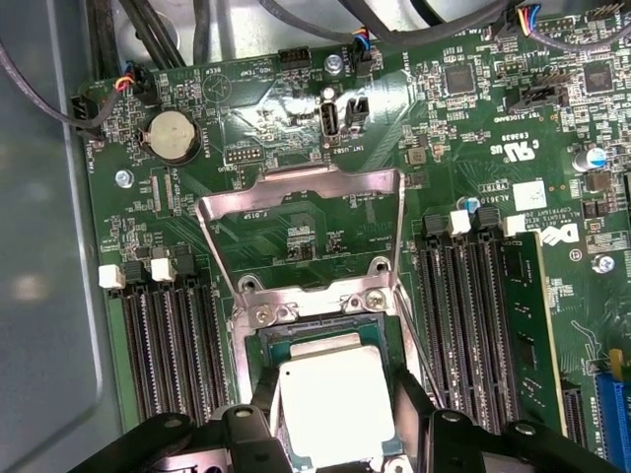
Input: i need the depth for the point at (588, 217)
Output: About 16.2 cm from the camera.
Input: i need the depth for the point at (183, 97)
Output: About 16.5 cm from the camera.
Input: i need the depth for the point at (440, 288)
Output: About 16.1 cm from the camera.
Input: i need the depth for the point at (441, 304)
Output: About 16.1 cm from the camera.
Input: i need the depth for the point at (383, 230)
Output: About 16.4 cm from the camera.
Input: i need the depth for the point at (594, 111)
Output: About 16.3 cm from the camera.
